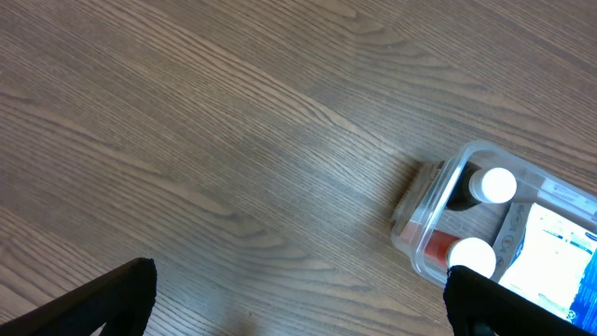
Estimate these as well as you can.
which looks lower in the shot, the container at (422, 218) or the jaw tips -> the jaw tips
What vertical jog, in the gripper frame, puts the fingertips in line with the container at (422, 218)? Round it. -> 0.09 m down
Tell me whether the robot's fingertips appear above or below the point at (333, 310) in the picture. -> above
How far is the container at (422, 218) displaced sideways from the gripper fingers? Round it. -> 0.11 m to the right
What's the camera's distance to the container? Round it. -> 0.27 m
